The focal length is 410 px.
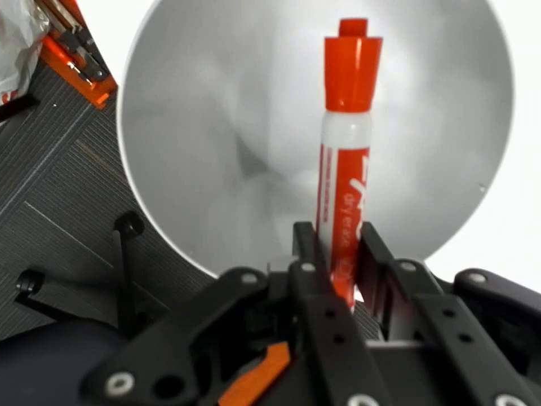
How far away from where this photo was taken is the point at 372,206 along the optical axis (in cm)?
25.2

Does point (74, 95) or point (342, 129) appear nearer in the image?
point (342, 129)

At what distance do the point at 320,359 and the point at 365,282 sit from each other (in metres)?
0.077

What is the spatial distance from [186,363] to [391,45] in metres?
0.193

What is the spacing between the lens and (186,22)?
0.574ft

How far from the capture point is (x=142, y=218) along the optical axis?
1.101m

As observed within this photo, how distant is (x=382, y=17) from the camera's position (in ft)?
0.687

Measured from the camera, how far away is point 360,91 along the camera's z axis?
0.129 m

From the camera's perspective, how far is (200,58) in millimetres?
203

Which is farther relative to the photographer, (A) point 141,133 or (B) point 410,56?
(B) point 410,56

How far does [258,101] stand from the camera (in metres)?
0.236

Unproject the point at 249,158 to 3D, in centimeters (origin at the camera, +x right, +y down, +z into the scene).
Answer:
(-1.3, -2.7, 24.9)

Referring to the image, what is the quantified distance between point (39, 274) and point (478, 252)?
1205 millimetres

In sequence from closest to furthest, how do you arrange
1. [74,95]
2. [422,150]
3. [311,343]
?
1. [311,343]
2. [422,150]
3. [74,95]

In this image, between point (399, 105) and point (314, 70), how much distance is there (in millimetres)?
51

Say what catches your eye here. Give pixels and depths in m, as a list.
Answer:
- short red-and-white marker [345, 140]: 0.135 m

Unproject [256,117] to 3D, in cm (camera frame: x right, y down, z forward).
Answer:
(-0.8, -5.0, 24.0)

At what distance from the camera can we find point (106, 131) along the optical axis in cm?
99.8
